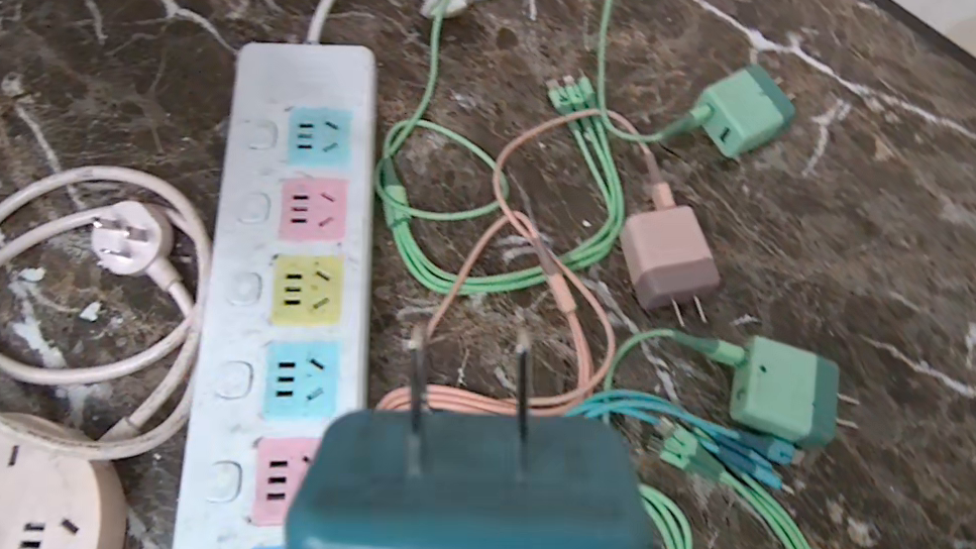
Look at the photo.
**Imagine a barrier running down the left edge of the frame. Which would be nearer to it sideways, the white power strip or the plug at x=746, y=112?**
The white power strip.

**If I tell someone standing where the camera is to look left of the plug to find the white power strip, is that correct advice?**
Yes.

